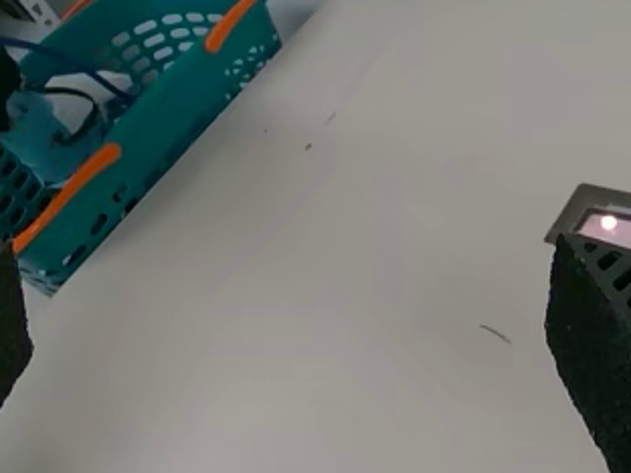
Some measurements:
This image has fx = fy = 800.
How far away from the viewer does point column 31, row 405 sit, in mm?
593mm.
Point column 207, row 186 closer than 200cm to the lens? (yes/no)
Yes.
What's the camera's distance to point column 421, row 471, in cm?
42.0cm.
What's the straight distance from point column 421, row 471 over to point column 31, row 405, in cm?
32.0cm.
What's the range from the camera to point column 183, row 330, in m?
0.575m.
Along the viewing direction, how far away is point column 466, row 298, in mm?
485mm.
